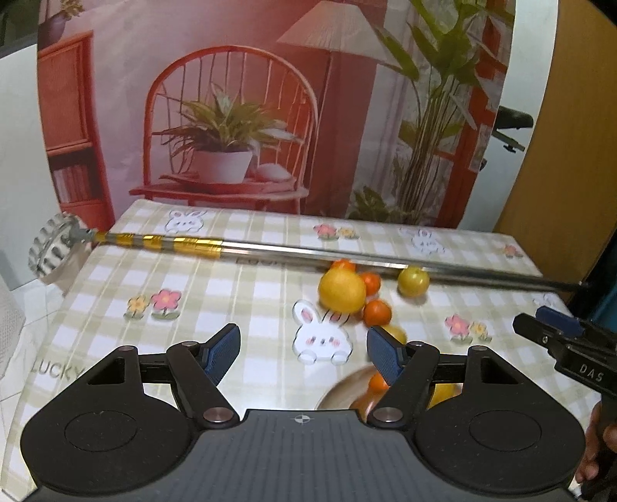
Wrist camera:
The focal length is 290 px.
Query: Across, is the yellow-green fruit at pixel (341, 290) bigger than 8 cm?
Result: nope
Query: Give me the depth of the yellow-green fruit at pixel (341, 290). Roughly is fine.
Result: Looks like 35 cm.
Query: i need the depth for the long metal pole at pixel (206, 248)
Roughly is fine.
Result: Looks like 42 cm.
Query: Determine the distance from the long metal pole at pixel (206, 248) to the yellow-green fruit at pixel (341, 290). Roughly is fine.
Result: They're about 21 cm apart.
